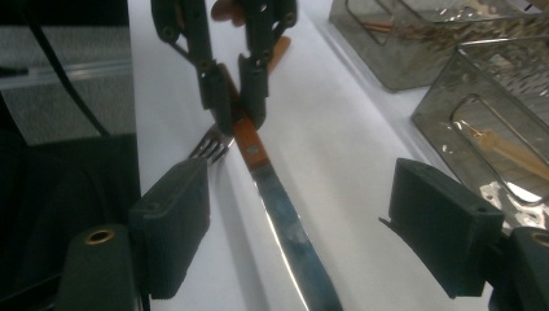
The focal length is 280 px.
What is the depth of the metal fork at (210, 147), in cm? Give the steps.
Physical size: about 2.2 cm
Opposite edges: (201, 140), (222, 156)
Size in pixels = sqrt((222 - 201)^2 + (156 - 140)^2) = 26 px
Distance from the camera = focal length * physical size / size in pixels = 280 * 2.2 / 26 = 23.7 cm
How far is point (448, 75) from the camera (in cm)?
22.1
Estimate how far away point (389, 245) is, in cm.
19.3
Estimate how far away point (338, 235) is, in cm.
19.3
